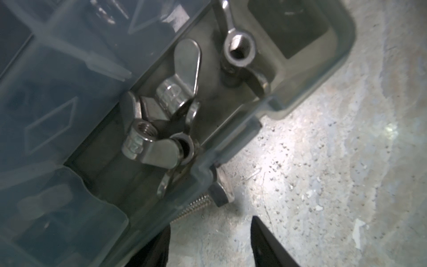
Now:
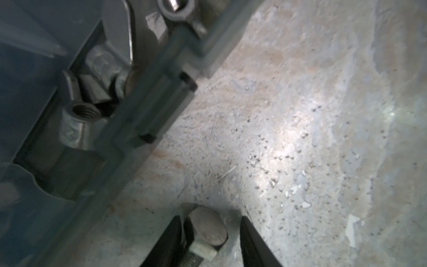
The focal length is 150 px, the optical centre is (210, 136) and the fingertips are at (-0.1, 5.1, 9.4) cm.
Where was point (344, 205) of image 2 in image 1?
[352, 210]
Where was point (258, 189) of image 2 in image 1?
[278, 192]
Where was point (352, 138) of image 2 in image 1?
[361, 151]
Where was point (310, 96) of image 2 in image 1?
[327, 113]
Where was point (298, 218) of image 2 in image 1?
[311, 220]
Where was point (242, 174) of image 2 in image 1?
[265, 177]
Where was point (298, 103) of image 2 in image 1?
[317, 118]
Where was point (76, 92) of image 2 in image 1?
[138, 111]
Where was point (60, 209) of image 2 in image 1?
[99, 210]
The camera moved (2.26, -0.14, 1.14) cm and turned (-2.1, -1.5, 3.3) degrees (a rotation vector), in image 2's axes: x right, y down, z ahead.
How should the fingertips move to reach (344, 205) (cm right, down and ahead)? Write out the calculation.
Same point in image 1: (352, 210)
Lens distortion: small
Corrected for the turn = (352, 210) rotated by (2.1, 1.5, -3.3) degrees = (361, 197)
Parallax in x = 361 - 344 = 17 px
Pixels from centre = 361 - 210 = 151 px
Depth = (focal length · move right - pixels from centre · move ahead) / parallax = (150 · 2.26 - 151 · 1.14) / 17 = (339 - 172.14) / 17 = 166.86 / 17 = 9.8 cm
Right of the camera ≈ 8.9 cm
Down from the camera ≈ 4.2 cm
Offset = (right, down, depth) - fingertips = (8.9, 4.2, 9.8) - (-0.1, 5.1, 9.4) = (9.0, -0.9, 0.4) cm
Between the fingers? no
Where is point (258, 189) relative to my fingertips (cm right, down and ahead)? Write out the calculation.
Same point in image 1: (278, 192)
Lens distortion: small
Corrected for the turn = (278, 192) rotated by (2.1, 1.5, -3.3) degrees = (285, 182)
Parallax in x = 285 - 258 = 27 px
Pixels from centre = 285 - 210 = 75 px
Depth = (focal length · move right - pixels from centre · move ahead) / parallax = (150 · 2.26 - 75 · 1.14) / 27 = (339 - 85.5) / 27 = 253.5 / 27 = 9.4 cm
Right of the camera ≈ 3.1 cm
Down from the camera ≈ 3.1 cm
Offset = (right, down, depth) - fingertips = (3.1, 3.1, 9.4) - (-0.1, 5.1, 9.4) = (3.2, -2.0, 0.0) cm
Between the fingers? maybe
